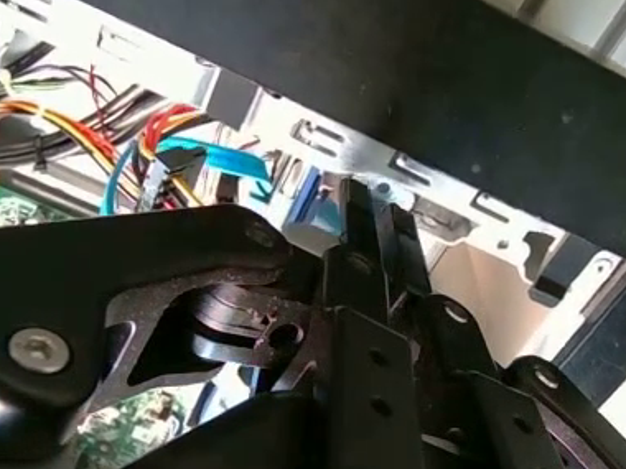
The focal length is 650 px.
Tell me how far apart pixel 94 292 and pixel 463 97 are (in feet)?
0.298

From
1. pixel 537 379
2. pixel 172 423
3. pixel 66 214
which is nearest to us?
pixel 537 379

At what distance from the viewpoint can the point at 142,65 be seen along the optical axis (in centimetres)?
14.7

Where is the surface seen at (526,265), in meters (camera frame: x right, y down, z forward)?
(0.058, 0.009, 0.176)

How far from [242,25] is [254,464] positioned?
0.094 m

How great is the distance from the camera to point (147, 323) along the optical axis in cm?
9.8

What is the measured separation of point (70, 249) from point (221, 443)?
3.4 centimetres

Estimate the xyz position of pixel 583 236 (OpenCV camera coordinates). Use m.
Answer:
(0.065, 0.000, 0.154)

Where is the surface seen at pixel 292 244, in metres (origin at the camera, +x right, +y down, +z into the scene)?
(-0.004, 0.002, 0.126)

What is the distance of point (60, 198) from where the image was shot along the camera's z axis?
344 mm

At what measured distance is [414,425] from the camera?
0.081 meters

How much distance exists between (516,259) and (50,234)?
12.6cm

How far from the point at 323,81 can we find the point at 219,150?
0.082 m

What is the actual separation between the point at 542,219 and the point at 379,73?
0.052m

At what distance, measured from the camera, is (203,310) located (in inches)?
4.50

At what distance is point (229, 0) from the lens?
0.442ft

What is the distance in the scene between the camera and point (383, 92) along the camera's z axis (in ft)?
0.464

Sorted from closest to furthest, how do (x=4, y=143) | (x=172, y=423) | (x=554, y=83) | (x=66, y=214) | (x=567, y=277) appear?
(x=554, y=83) → (x=567, y=277) → (x=4, y=143) → (x=66, y=214) → (x=172, y=423)

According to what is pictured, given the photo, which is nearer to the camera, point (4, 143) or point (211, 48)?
point (211, 48)

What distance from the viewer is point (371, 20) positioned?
5.31 inches

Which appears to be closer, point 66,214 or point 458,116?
point 458,116

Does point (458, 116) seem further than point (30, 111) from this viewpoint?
No

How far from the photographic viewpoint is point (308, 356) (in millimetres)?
101
